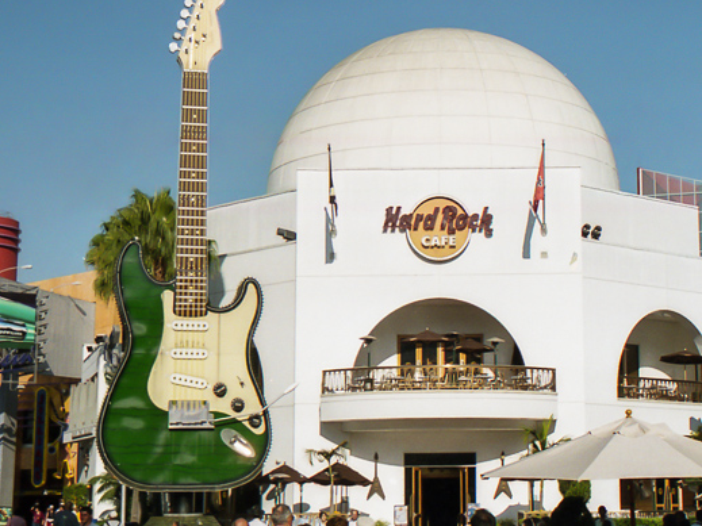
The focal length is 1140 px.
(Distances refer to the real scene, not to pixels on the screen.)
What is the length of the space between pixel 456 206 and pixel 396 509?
9.29 m

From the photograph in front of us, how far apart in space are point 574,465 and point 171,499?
14.4m

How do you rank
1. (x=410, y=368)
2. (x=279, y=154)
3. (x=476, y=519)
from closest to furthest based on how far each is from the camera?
(x=476, y=519) < (x=410, y=368) < (x=279, y=154)

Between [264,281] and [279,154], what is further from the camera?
[279,154]

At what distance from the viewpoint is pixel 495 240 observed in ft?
114

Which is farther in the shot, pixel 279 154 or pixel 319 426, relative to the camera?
pixel 279 154

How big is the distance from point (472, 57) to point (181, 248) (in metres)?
19.5

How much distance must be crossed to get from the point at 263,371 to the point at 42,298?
49.4ft

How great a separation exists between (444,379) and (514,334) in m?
2.53

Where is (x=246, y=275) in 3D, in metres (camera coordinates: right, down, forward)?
(-3.38, 0.39, 37.19)

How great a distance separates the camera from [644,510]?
36.1 m

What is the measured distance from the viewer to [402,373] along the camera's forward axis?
3586 cm

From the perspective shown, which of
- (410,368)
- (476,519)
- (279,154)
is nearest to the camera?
(476,519)

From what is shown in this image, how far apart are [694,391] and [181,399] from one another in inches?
780

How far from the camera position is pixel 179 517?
24.8 m

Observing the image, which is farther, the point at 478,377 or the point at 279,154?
the point at 279,154

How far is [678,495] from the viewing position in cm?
3635

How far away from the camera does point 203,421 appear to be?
80.1 ft

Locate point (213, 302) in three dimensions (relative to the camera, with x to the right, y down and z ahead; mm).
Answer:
(-4586, 1305, 38136)

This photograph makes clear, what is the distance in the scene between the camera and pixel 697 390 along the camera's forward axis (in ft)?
123

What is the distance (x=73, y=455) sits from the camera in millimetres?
49647

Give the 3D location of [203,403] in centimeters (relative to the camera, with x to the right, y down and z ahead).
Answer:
(-314, 300, 2444)

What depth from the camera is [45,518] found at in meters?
48.3
